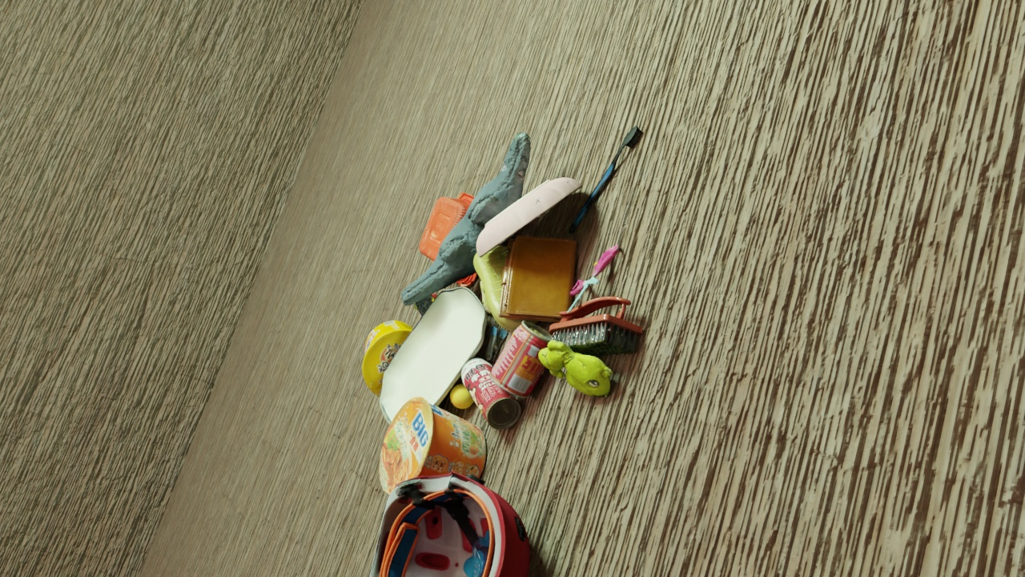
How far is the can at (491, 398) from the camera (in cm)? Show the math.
Edge pixels: (465, 363), (513, 425)
True size across the view ≈ 11.9 cm
Apparent size = √((513 − 465)² + (425 − 363)²) = 78 px
Focal length ≈ 730 px
Depth = focal length × true size / apparent size = 730 × 11.9 / 78 = 111.4 cm
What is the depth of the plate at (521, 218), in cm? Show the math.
Edge pixels: (475, 247), (572, 178)
True size across the view ≈ 18.3 cm
Apparent size = √((572 − 475)² + (247 − 178)²) = 119 px
Depth = focal length × true size / apparent size = 730 × 18.3 / 119 = 112.3 cm
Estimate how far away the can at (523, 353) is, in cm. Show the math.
Edge pixels: (541, 328), (505, 390)
True size across the view ≈ 10.3 cm
Apparent size = √((541 − 505)² + (390 − 328)²) = 72 px
Depth = focal length × true size / apparent size = 730 × 10.3 / 72 = 104.4 cm
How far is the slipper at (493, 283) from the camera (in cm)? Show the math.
Edge pixels: (495, 247), (510, 331)
True size across the view ≈ 13.5 cm
Apparent size = √((510 − 495)² + (331 − 247)²) = 85 px
Depth = focal length × true size / apparent size = 730 × 13.5 / 85 = 115.9 cm
